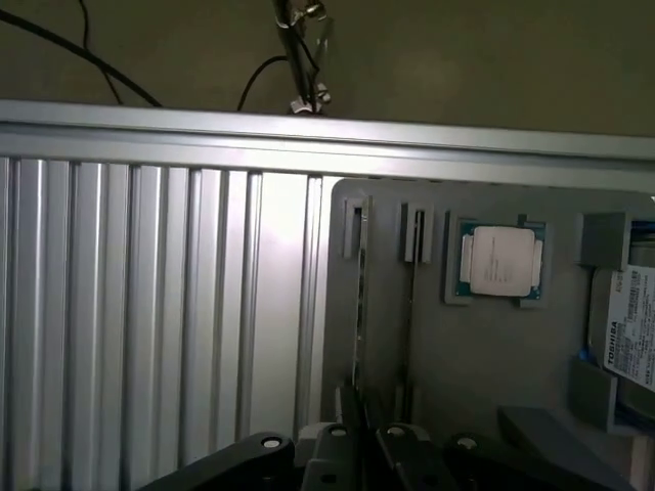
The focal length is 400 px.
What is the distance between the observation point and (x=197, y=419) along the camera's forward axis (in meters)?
0.273

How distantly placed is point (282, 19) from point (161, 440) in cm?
40.5

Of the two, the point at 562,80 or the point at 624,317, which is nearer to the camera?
the point at 624,317

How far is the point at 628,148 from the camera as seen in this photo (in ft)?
0.849

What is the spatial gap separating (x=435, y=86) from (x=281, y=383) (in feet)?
3.425

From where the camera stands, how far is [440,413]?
0.260 m

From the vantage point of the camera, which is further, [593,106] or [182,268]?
[593,106]

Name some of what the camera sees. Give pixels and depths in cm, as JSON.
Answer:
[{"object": "ribbed metal table", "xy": [155, 308], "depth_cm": 27.0}, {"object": "grey tray", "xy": [461, 349], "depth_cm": 25.8}, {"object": "hard drive", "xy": [626, 327], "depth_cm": 21.7}, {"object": "aluminium rail", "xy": [328, 138], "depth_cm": 26.2}, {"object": "processor", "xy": [500, 261], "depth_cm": 24.1}]

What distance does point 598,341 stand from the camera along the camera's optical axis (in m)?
0.239

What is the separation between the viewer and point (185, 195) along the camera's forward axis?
266 mm

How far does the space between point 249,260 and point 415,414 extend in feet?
0.469

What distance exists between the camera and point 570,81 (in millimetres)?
1098

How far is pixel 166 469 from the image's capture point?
0.895 feet

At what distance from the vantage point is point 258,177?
268 mm

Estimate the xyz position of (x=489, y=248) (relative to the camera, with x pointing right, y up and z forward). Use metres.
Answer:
(0.098, 0.001, 0.241)

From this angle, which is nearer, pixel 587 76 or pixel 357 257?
pixel 357 257

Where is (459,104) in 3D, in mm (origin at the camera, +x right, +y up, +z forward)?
(363, 400, 1101)

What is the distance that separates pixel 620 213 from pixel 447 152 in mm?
103
